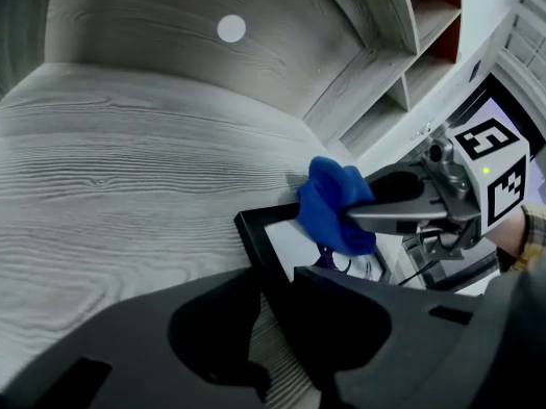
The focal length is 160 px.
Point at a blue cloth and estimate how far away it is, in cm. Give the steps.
Pixel: (334, 187)
Edges: (336, 163), (336, 251)
Apparent size = 251 - 163 = 88 px
Physical size ≈ 9.1 cm
Depth = focal length · physical size / apparent size = 160 · 9.1 / 88 = 16.5 cm
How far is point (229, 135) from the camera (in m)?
0.192
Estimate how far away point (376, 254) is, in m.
0.216
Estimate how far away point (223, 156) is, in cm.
16.3
